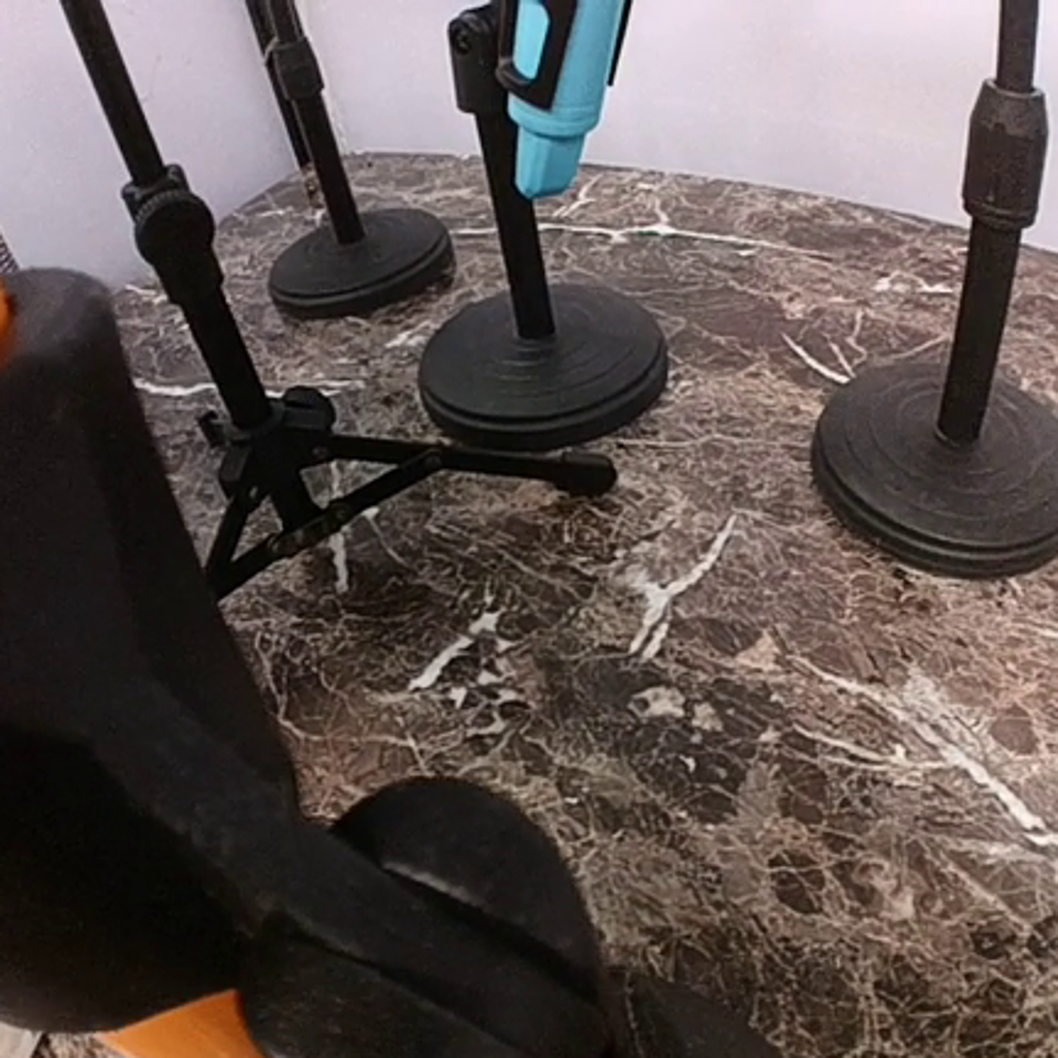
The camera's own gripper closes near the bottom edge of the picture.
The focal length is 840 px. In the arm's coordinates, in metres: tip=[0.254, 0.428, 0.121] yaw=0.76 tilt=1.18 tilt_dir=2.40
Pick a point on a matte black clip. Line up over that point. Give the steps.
Matte black clip: pixel (55, 740)
Spot straight below the gripper: (498, 1018)
Offset right in the picture ≈ -0.010 m
Offset up in the picture ≈ -0.004 m
Picture right, in the arm's axes = (cos(yaw), sin(yaw)) = (cos(0.76), sin(0.76)) = (0.725, 0.689)
Picture up, in the arm's axes = (-sin(yaw), cos(yaw)) = (-0.689, 0.725)
Move = offset right × picture right + offset up × picture up = -0.010 × (0.725, 0.689) + (-0.004) × (-0.689, 0.725) = (-0.004, -0.010) m
New position = tip + move = (0.254, 0.428) + (-0.004, -0.010) = (0.250, 0.418) m
Distance to move = √((-0.004)² + (-0.010)²) = 0.011 m
Lined up before the move (within 0.02 m)? 0.011 < 0.02, so yes
